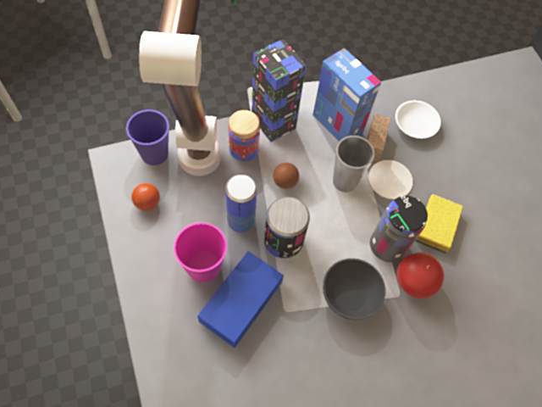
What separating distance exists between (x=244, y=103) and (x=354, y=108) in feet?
3.09

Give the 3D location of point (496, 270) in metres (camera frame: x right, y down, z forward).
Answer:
(0.421, 0.125, 1.018)

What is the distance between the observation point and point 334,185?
42.26 inches

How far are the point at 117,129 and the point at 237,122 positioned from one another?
0.93 meters

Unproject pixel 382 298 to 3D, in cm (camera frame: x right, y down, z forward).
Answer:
(19.2, 16.2, 94.0)

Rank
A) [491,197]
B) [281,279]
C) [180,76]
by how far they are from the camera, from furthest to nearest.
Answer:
[491,197]
[281,279]
[180,76]

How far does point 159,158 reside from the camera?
1057 mm

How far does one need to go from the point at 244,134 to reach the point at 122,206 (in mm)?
269

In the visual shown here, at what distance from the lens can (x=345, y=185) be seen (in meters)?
1.04

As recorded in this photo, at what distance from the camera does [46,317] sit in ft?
5.04

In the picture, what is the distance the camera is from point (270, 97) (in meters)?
1.00

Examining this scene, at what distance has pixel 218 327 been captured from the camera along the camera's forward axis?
2.957 feet

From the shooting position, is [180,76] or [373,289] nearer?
[180,76]

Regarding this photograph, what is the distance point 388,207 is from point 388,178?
0.592ft

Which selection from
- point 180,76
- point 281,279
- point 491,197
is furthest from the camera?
point 491,197

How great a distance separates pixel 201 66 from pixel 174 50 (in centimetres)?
134.0

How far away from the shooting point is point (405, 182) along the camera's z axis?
1087mm

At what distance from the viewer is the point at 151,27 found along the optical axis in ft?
6.67

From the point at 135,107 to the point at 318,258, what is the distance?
1107 millimetres

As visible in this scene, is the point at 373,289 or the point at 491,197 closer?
the point at 373,289

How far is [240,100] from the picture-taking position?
1907 millimetres

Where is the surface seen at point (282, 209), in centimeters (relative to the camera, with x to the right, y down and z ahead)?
(2.0, 0.9, 92.9)
